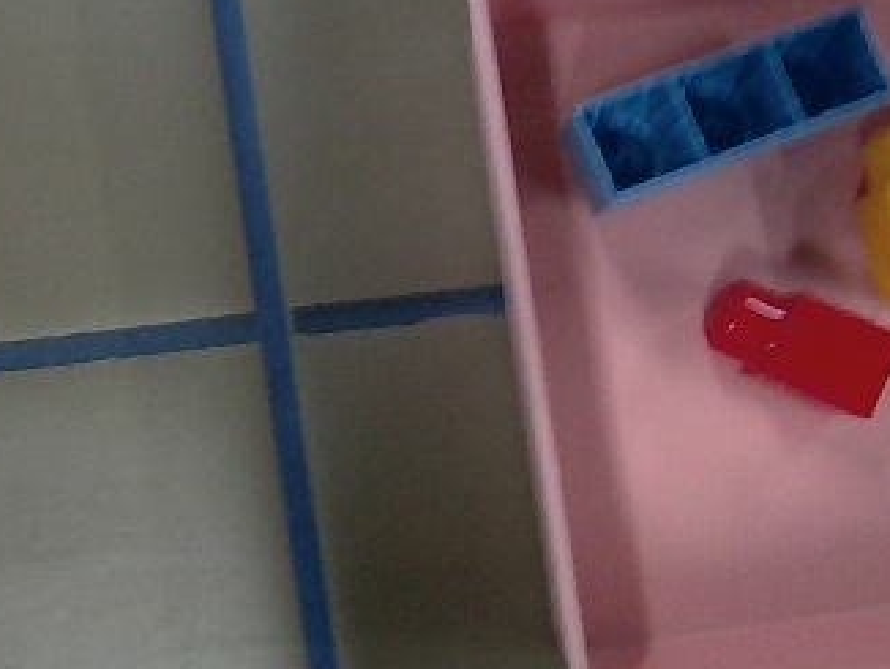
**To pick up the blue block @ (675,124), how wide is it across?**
Width-wise, the blue block @ (675,124) comes in at 34 millimetres.

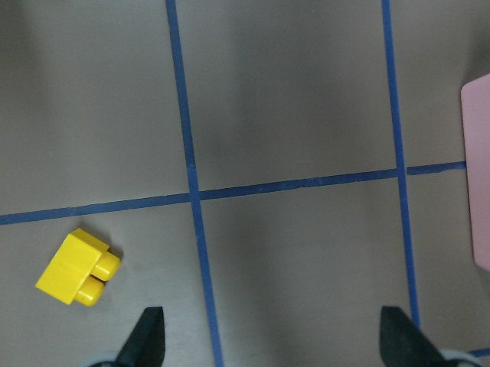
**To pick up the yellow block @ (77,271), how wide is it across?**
Width-wise, the yellow block @ (77,271) comes in at 58 millimetres.

